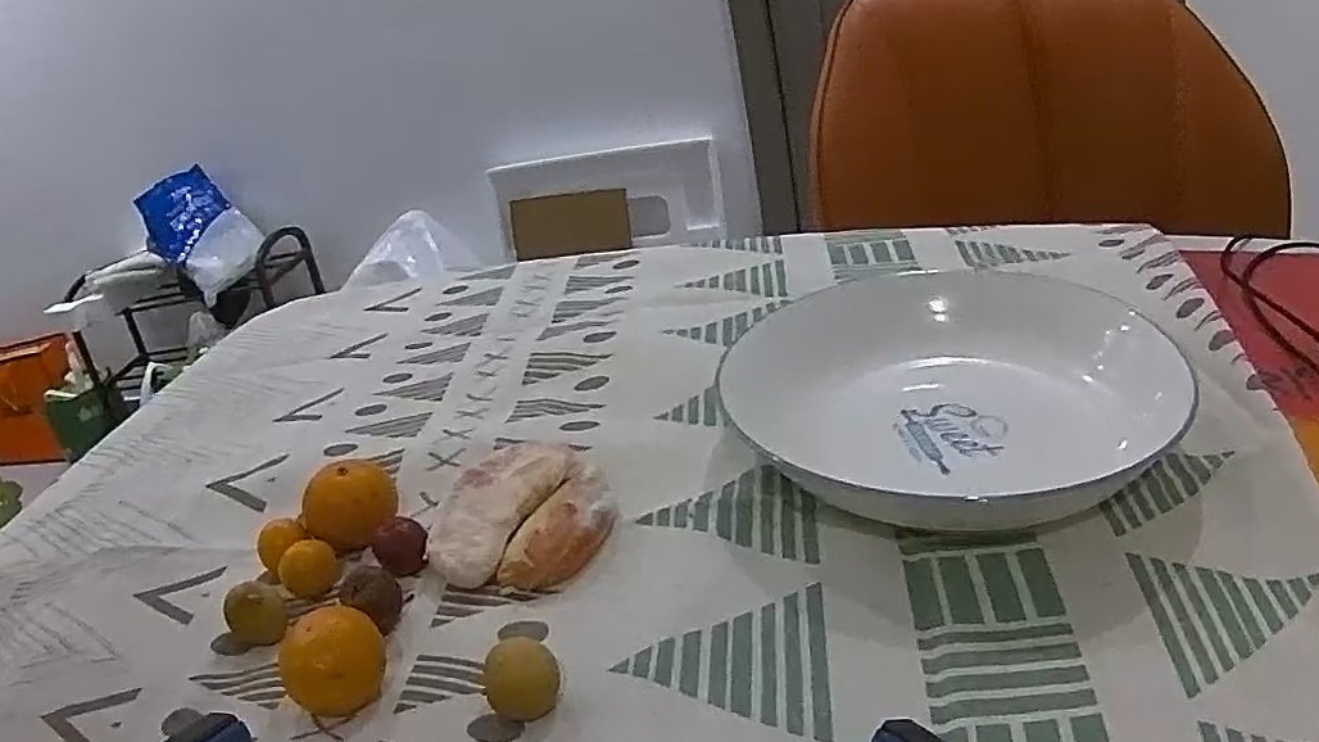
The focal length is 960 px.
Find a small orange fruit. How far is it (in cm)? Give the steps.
Location: (331, 657)
Edge pixels: (323, 605), (341, 716)
Apparent span = sqrt((341 - 323)^2 + (716 - 605)^2) = 112 px
True span: about 3.8 cm
Distance from the camera = focal length * true span / apparent span = 960 * 3.8 / 112 = 32.6 cm
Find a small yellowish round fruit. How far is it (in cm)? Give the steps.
Location: (524, 681)
Edge pixels: (521, 638), (521, 720)
Apparent span = 720 - 638 = 82 px
True span: about 2.6 cm
Distance from the camera = focal length * true span / apparent span = 960 * 2.6 / 82 = 30.4 cm
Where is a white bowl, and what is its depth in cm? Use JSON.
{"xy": [959, 403], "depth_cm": 40.3}
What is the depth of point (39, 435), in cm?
240.9
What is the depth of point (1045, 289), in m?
0.413
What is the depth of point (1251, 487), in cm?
30.5
